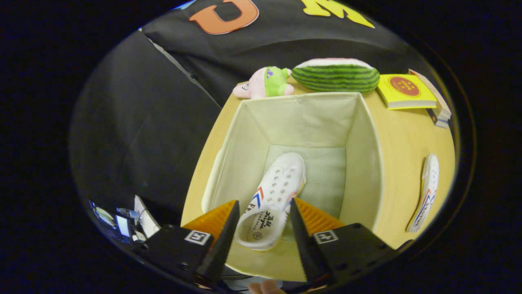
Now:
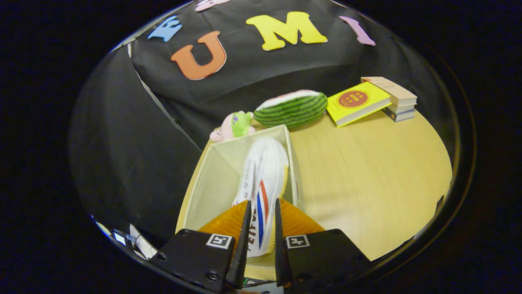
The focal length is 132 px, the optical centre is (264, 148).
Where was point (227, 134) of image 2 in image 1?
[257, 90]
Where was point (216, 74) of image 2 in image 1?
[244, 28]
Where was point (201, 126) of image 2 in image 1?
[222, 80]
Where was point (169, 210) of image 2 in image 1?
[179, 174]
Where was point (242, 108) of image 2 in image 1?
[277, 64]
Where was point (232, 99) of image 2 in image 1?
[264, 54]
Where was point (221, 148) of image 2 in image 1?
[255, 107]
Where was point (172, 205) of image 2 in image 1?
[183, 168]
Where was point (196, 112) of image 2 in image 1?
[218, 66]
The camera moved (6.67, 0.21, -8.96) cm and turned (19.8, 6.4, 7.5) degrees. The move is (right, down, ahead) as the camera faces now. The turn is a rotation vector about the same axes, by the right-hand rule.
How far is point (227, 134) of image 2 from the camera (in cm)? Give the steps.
Same point in image 1: (257, 90)
Lens distortion: too large to triangulate
Estimated depth ≈ 51.5 cm
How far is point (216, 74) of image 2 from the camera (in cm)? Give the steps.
Same point in image 1: (244, 28)
Lens distortion: too large to triangulate
Estimated depth ≈ 56.7 cm
